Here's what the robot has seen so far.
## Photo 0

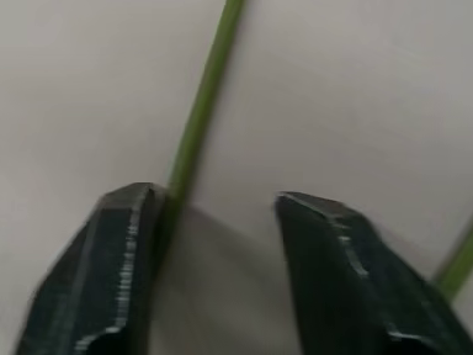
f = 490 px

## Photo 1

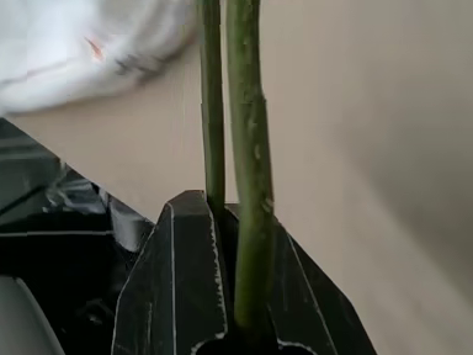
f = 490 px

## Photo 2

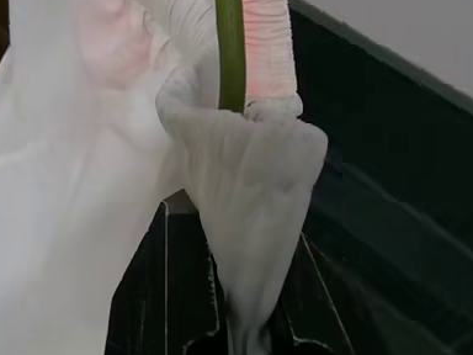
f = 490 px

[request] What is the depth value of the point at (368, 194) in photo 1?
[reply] 12.8cm.
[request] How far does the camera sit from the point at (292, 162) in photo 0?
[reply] 11.1cm.
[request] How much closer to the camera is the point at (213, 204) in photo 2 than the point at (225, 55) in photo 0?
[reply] 4.8cm.
